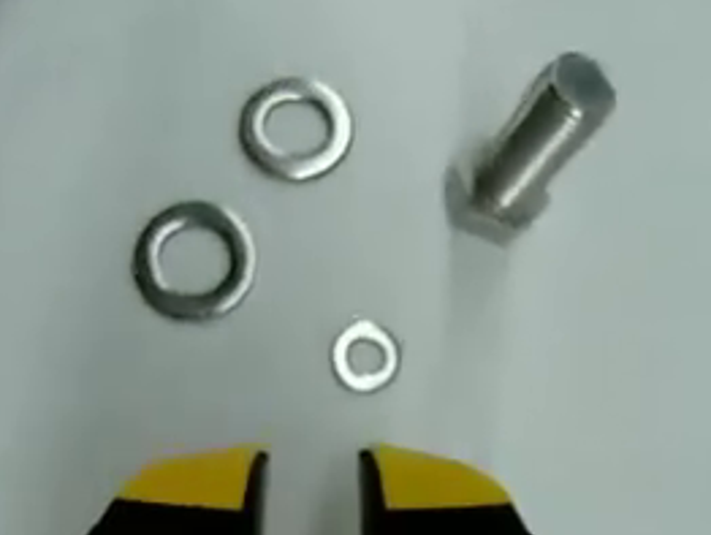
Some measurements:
Question: distance camera the large bolt @ <541, 148>
Give it in millimeters. Answer in JSON.
Answer: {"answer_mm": 132}

Question: camera to point <416, 99> distance pls
Give it in millimeters. Answer in JSON.
Answer: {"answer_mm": 186}

Question: So how far is point <44, 310> from the small washer @ <367, 354>? Give it in millimeters. Answer in JSON.
Answer: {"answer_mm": 94}

Question: I need to know if the small washer @ <367, 354> is closer than 64 millimetres to the camera. Answer in JSON.
Answer: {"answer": false}

Question: Tell me how far it is between point <321, 530> and the large bolt @ <541, 148>. Give it in millimeters. Answer in JSON.
Answer: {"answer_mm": 113}

Question: Estimate depth: point <655, 411>. Give it in millimeters. Answer in JSON.
Answer: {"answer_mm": 165}

